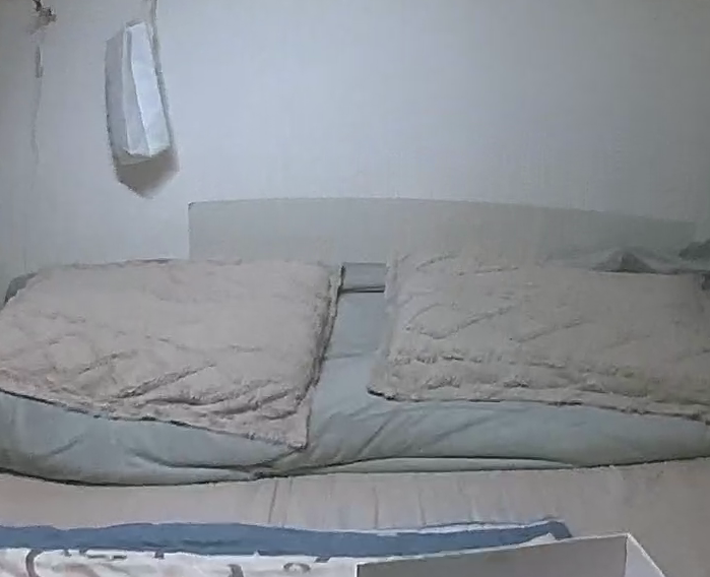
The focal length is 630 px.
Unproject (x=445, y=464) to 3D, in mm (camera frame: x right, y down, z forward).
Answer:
(142, 277, 957)

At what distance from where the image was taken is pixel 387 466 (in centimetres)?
96.8

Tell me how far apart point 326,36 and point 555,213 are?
0.64 m

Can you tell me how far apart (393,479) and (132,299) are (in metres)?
0.61

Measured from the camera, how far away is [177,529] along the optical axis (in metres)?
0.72

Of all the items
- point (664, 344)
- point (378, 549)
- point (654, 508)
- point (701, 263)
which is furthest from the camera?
point (701, 263)

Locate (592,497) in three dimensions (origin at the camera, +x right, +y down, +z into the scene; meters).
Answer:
(0.346, 0.297, 0.831)

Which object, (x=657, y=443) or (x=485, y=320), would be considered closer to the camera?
(x=657, y=443)

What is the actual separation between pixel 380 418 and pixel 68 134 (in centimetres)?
98.7

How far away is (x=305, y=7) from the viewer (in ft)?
4.25

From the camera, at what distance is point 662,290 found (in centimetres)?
116.7

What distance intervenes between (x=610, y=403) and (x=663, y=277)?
0.40 meters

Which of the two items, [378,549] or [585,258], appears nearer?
[378,549]

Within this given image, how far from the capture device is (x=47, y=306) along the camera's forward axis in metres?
1.10

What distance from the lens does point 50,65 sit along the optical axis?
51.58 inches

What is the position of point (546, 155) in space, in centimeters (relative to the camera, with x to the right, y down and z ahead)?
(41.5, -30.9, 134.3)

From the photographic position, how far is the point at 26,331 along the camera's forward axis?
1.03 metres

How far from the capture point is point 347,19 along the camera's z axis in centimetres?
129.9

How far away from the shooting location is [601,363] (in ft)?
3.25

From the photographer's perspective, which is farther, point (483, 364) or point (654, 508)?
point (483, 364)

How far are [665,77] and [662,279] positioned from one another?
1.679 ft

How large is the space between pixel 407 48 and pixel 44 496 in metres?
1.12

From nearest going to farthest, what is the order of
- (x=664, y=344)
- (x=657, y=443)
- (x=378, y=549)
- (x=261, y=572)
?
1. (x=261, y=572)
2. (x=378, y=549)
3. (x=657, y=443)
4. (x=664, y=344)
